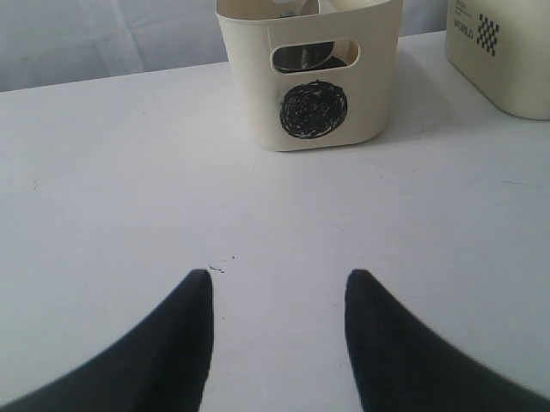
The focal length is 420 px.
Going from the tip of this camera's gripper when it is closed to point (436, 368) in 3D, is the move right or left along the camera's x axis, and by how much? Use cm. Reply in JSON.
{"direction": "right", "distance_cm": 2.6}

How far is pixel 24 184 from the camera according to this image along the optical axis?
1.473 feet

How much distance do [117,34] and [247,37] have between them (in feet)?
1.365

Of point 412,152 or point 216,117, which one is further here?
point 216,117

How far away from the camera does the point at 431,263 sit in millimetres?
301

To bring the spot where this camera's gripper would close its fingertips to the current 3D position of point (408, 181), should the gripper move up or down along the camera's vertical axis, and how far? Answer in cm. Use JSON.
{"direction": "up", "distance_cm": 3.7}

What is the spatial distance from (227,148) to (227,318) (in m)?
0.225

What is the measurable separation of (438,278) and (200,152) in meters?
0.279

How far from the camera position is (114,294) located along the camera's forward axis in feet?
1.019

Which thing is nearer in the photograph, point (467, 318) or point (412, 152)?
point (467, 318)

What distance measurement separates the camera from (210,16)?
0.653m

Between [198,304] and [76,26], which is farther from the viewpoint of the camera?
[76,26]

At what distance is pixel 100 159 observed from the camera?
477 mm

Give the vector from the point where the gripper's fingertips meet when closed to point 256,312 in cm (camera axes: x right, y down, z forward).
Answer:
(-1.3, 5.2, 16.4)

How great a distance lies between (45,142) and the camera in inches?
20.61

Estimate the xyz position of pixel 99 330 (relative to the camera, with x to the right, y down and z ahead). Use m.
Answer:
(-0.117, 0.096, 0.286)

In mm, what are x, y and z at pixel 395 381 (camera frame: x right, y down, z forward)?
(26, 42, 91)

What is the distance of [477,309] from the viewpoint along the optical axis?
0.267m

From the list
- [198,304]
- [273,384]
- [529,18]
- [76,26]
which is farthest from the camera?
[76,26]

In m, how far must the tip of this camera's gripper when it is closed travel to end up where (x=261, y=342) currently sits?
0.159

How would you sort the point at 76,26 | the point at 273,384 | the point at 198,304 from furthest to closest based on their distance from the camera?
the point at 76,26, the point at 273,384, the point at 198,304

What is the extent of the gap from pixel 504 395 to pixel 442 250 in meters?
0.262

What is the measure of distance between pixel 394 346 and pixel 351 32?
0.293 m

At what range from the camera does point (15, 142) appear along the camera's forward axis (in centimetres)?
53.5

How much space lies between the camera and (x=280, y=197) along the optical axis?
38.2 cm

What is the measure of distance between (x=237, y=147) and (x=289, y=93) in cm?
11.2

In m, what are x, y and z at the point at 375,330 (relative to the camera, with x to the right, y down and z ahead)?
(0.025, 0.035, 0.104)
